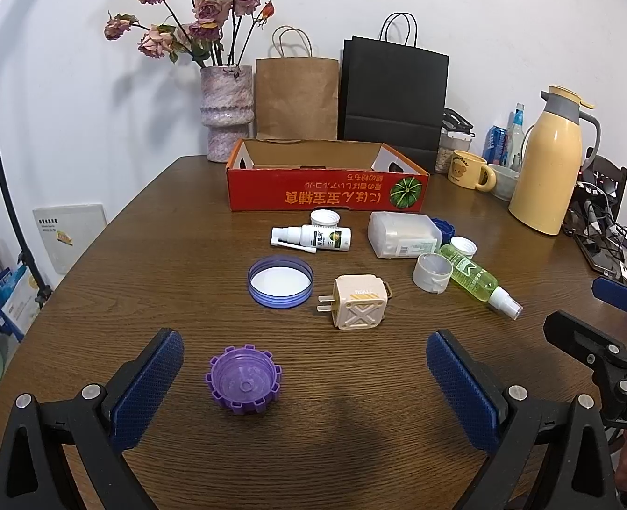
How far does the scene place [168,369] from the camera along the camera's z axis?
0.295ft

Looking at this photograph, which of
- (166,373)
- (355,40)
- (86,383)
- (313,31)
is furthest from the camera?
(313,31)

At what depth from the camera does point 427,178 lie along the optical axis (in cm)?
44.1

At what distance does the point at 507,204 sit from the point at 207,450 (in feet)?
2.413

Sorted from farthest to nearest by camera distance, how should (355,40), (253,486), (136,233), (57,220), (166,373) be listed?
(57,220) → (355,40) → (136,233) → (253,486) → (166,373)

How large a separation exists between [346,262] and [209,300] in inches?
6.38

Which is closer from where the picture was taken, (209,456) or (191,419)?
(209,456)

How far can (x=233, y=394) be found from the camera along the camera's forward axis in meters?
0.184

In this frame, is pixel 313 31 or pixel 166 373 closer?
pixel 166 373

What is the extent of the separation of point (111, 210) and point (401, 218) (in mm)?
914

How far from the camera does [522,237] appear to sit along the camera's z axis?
441mm

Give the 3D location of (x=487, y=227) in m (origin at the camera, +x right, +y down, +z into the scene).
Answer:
(0.321, -0.048, 0.459)

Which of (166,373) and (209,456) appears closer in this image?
(166,373)

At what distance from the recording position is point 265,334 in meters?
0.244

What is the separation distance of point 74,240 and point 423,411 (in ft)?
3.970

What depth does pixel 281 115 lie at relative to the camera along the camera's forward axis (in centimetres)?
63.9

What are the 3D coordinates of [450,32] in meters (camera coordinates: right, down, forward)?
(0.395, -0.622, 0.562)

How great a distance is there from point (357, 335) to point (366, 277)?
53mm

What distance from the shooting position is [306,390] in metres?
0.201

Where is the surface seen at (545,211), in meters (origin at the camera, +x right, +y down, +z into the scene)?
(0.470, -0.084, 0.438)

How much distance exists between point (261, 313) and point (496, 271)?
1.035 ft

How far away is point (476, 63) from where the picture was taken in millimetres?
612

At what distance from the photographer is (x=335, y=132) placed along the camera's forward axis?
2.169 feet
